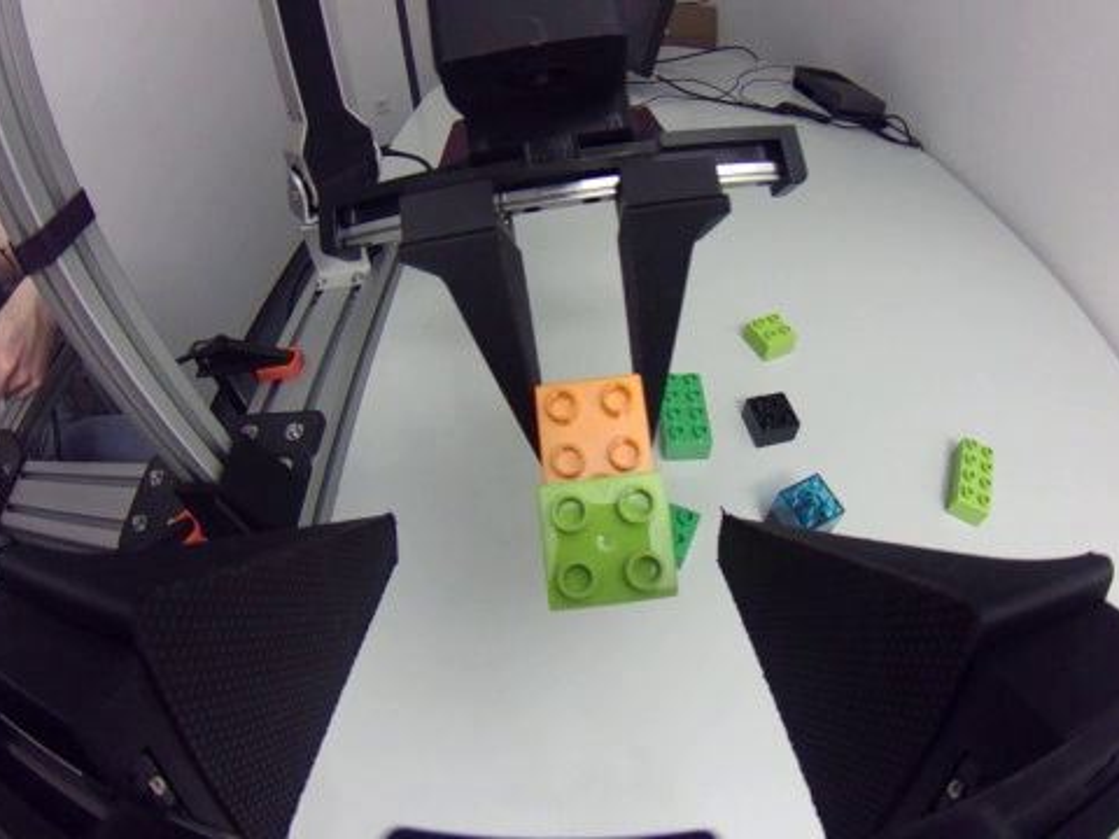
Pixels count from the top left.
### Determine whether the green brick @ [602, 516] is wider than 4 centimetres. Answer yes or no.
No

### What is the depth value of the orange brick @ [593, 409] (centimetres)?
About 15.1 centimetres.

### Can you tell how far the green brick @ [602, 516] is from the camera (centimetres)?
The depth is 12.5 centimetres.

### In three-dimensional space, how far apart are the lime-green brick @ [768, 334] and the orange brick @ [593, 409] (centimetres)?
It comes to 29.8 centimetres.

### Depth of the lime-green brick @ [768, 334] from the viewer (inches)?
Estimated at 15.8 inches.

